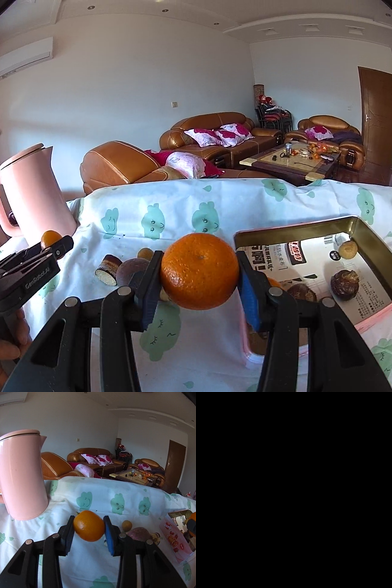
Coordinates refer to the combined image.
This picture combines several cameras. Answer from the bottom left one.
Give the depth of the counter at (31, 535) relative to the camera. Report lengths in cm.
14.1cm.
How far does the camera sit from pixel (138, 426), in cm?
332.4cm.
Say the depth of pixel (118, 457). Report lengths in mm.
3938mm.
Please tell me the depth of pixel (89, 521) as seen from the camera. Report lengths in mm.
93mm.
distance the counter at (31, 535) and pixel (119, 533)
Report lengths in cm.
18.1cm.
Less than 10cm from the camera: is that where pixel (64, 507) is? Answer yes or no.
No.
